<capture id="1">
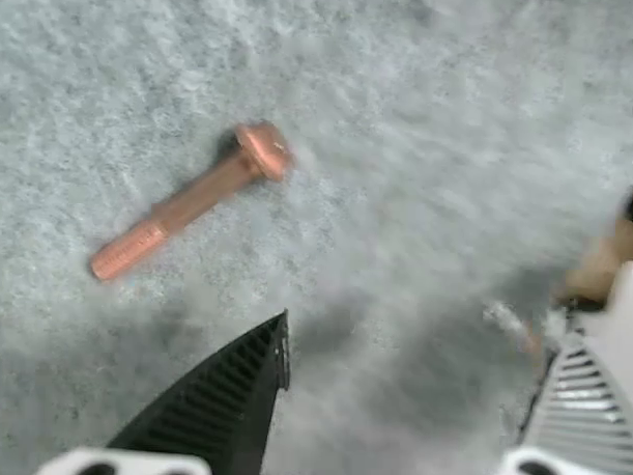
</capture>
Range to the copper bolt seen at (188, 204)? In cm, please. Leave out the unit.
14.8
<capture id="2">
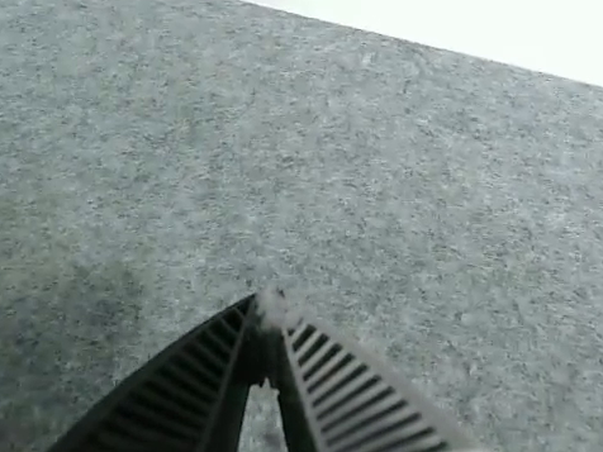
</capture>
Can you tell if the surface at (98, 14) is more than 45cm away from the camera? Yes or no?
no
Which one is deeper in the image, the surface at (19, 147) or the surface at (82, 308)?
surface at (19, 147)
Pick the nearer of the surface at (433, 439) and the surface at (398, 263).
surface at (433, 439)
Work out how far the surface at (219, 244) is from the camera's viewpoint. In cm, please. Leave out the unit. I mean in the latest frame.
24.9
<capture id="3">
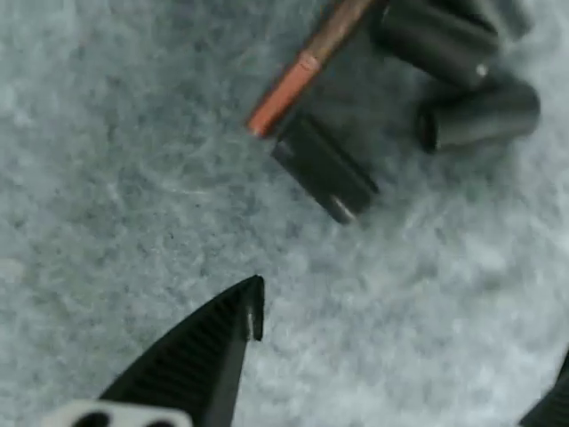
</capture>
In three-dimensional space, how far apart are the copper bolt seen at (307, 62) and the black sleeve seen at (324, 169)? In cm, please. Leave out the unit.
3.3
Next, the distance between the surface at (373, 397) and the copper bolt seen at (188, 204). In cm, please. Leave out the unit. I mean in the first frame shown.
10.7
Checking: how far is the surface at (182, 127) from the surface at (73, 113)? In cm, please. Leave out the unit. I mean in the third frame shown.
3.5
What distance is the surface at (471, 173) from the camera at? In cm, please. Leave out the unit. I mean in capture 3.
14.2
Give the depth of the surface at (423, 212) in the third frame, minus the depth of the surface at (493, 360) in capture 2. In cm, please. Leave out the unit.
-8.8
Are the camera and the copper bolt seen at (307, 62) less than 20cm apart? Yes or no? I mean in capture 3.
yes
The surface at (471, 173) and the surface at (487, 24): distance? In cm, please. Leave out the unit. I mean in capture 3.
4.8
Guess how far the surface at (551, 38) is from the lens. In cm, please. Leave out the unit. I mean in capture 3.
13.7
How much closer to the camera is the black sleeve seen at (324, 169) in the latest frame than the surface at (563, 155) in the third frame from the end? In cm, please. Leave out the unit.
3.3
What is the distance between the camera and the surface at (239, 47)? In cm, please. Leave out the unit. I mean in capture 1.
13.5
